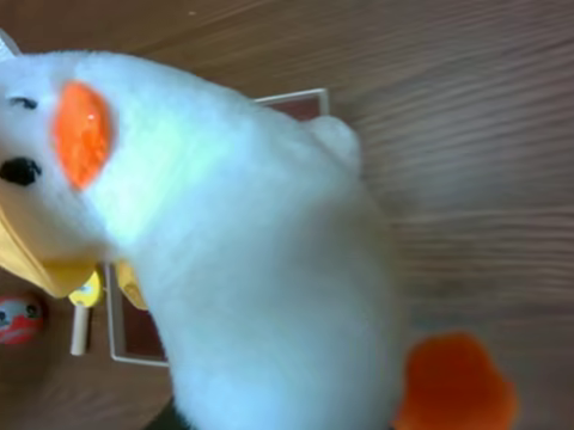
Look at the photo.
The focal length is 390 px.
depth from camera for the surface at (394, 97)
12.8 inches
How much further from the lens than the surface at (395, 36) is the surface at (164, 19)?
2.9 inches
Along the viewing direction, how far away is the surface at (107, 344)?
16.8 inches
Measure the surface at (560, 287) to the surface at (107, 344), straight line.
17.1 inches
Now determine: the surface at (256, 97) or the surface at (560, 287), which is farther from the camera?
the surface at (256, 97)
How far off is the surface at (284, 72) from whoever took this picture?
14.0 inches
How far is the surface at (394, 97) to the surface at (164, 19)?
10.0 inches
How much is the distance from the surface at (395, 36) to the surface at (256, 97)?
5.2 inches
